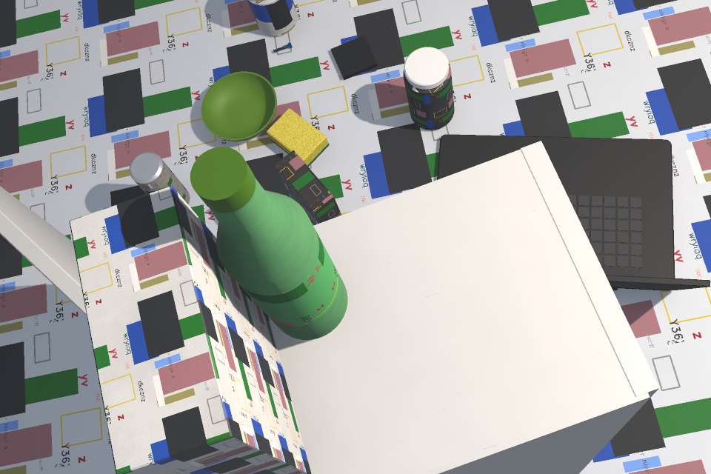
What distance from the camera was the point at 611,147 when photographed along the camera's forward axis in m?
1.33

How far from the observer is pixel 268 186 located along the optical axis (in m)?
1.41

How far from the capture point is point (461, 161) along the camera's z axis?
53.52 inches

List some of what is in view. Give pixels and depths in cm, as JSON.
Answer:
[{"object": "tile", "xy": [354, 58], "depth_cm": 145.9}, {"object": "can", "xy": [155, 175], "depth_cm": 129.3}]

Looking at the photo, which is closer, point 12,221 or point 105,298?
point 105,298

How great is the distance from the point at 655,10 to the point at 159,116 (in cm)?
85.4

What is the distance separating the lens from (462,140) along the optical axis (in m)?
1.37

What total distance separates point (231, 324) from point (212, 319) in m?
0.05

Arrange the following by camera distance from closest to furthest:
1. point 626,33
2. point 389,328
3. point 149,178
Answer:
1. point 389,328
2. point 149,178
3. point 626,33

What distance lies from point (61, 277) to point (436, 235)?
30.2cm

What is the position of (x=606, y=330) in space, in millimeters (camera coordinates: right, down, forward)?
(178, 67, 610)

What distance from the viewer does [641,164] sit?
1.31 meters

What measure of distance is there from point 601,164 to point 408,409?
0.82 m

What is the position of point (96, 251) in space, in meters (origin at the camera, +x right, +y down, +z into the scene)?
(-0.141, 0.008, 0.467)

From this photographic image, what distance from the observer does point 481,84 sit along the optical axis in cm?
141.6

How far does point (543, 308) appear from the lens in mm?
623

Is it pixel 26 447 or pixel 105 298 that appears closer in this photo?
pixel 105 298

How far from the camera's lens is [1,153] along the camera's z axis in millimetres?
1510
